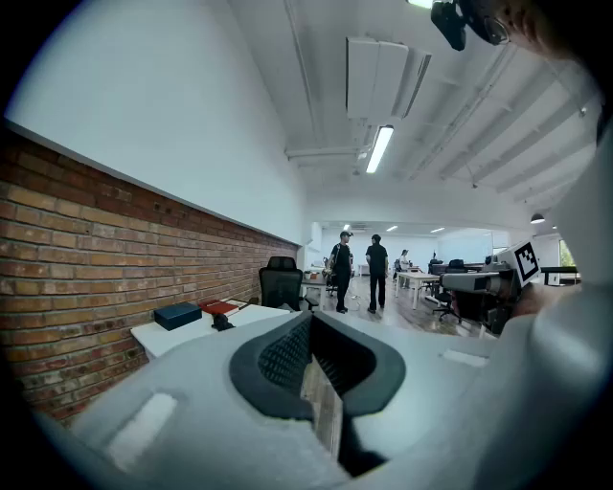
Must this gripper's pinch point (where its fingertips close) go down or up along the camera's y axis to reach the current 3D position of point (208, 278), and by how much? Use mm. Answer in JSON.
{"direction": "down", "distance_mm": 209}

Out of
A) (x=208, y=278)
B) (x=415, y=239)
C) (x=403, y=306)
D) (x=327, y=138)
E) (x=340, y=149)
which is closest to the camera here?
(x=208, y=278)

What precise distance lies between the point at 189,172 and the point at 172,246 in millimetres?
435

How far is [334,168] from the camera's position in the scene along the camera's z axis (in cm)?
301.8

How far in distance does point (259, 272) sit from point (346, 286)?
2.019 m

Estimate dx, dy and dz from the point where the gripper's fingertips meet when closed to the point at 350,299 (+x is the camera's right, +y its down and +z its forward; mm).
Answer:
(1186, 1513, 3728)

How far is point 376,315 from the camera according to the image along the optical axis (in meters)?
2.636

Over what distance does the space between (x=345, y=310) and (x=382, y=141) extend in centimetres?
320.1

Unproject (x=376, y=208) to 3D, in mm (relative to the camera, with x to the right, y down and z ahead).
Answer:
(1774, -913, 3447)

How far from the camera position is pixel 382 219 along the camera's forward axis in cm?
341.6

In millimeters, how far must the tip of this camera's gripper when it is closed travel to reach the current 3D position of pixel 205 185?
990

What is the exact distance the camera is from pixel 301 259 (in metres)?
3.621

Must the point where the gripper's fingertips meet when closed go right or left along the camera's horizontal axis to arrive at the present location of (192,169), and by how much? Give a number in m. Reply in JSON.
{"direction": "left", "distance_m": 0.651}

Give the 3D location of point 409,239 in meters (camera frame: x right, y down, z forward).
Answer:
(3.993, -0.154, 4.995)

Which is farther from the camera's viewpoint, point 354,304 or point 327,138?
point 354,304

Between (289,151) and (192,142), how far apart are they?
1.775m

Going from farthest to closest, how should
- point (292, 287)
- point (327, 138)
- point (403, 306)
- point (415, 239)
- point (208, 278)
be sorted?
point (415, 239), point (403, 306), point (327, 138), point (292, 287), point (208, 278)

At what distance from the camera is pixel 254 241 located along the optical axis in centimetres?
164.4

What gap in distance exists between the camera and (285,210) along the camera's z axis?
2283 millimetres

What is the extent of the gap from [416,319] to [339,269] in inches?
73.60

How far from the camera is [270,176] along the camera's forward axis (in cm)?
166.1

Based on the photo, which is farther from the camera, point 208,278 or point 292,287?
point 292,287

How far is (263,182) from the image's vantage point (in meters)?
1.502

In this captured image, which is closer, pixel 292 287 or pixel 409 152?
pixel 292 287

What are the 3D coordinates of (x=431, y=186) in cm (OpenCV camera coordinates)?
(357.6, -166.7, 326.0)

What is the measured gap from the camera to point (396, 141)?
2.197 m

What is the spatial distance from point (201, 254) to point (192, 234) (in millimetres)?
158
